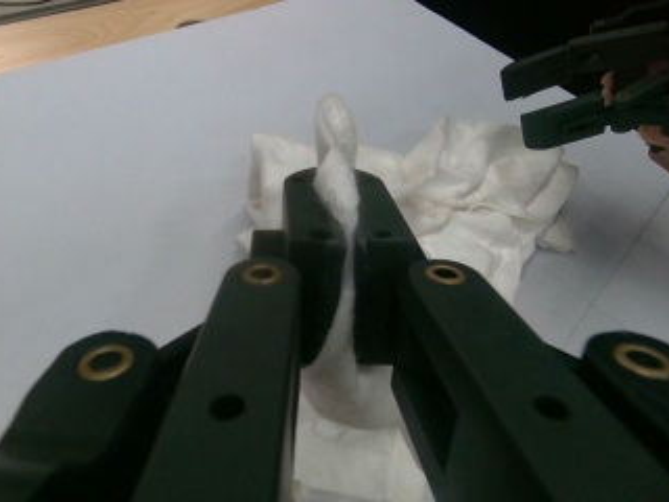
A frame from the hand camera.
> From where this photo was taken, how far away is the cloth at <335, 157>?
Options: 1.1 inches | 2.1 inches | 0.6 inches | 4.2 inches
4.2 inches
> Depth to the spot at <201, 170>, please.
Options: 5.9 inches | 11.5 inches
11.5 inches
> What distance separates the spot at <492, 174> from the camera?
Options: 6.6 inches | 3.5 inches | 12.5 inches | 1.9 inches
12.5 inches
